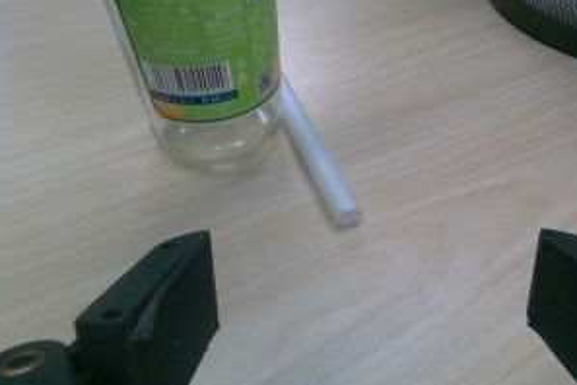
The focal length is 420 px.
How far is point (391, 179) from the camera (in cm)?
20.0
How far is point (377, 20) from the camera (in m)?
0.289
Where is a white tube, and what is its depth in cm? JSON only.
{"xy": [331, 183], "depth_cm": 18.7}
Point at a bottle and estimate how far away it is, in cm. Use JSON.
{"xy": [199, 37], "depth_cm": 14.6}
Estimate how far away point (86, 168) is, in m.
0.196
